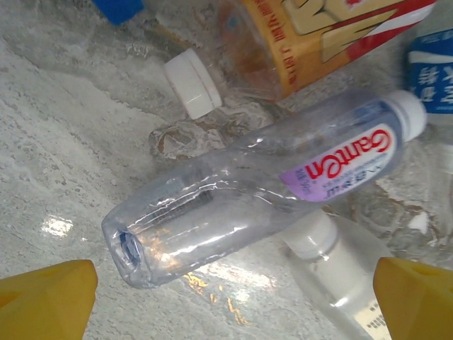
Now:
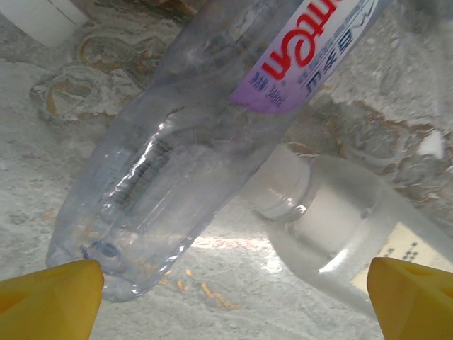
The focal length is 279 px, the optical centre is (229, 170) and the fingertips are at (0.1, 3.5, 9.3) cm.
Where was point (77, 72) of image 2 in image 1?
[185, 126]
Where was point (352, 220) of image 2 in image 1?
[356, 274]
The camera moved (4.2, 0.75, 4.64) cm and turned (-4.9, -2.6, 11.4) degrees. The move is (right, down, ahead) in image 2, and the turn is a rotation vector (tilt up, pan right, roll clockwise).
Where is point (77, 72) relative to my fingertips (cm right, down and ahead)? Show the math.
Match in image 1: (185, 126)
Lens distortion: small
With the camera's turn undone = (185, 126) rotated by (4.9, 2.6, -11.4) degrees = (187, 110)
Parallax in x = 187 - 77 = 110 px
Pixels from centre = 187 - 229 = -42 px
Depth = (focal length * move right - pixels from centre * move ahead) / parallax = (279 * 4.2 - (-42) * 4.64) / 110 = (1171.8 - (-194.88)) / 110 = 1366.68 / 110 = 12.4 cm
Right of the camera: about -6.9 cm
Down from the camera: about -4.4 cm
Offset = (right, down, depth) - fingertips = (-6.9, -4.4, 12.4) - (0.1, 3.5, 9.3) = (-7.0, -7.9, 3.1) cm
Is that point where the fingertips would close? no
